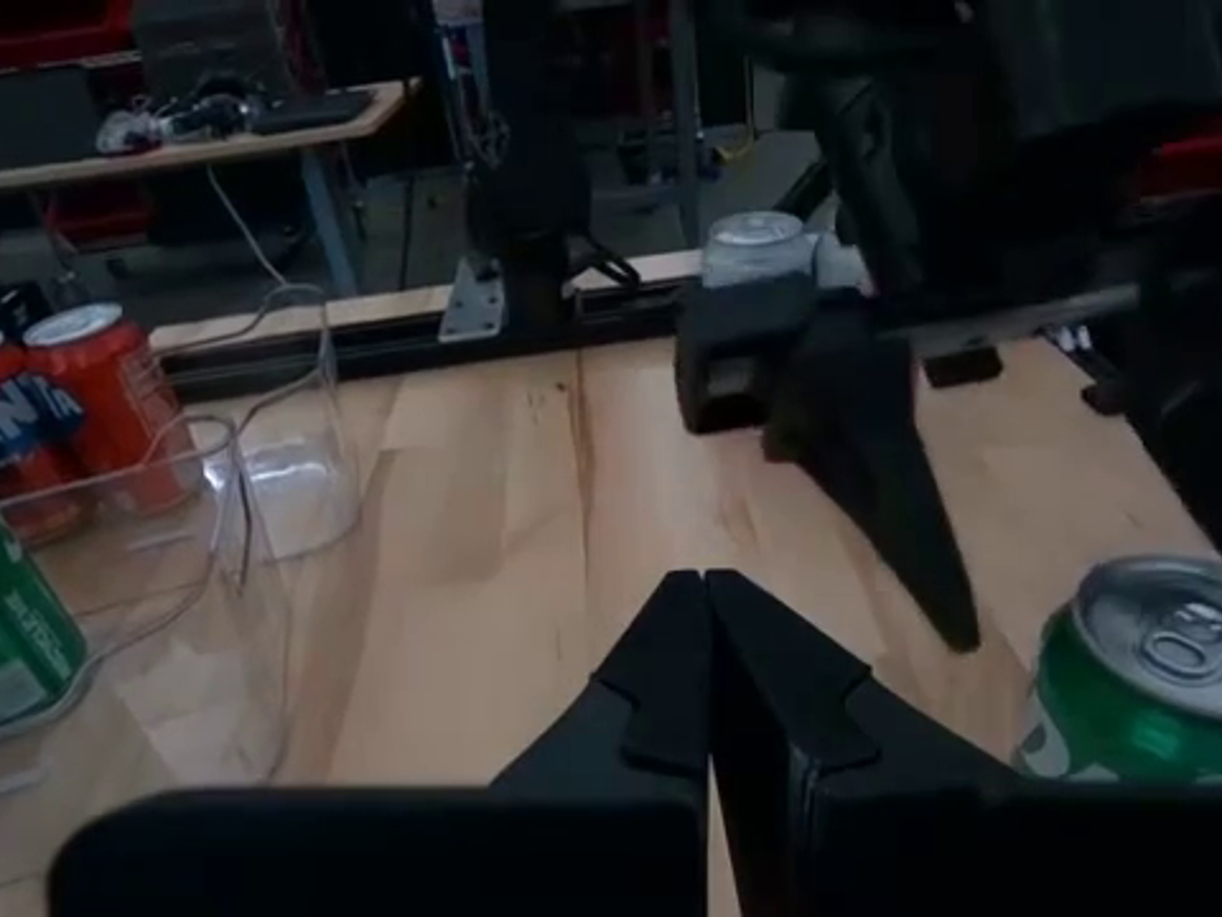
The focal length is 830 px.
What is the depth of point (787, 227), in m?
0.483
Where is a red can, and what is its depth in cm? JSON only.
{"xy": [92, 360], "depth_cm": 48.0}
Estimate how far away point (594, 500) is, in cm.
49.4
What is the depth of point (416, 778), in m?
0.343
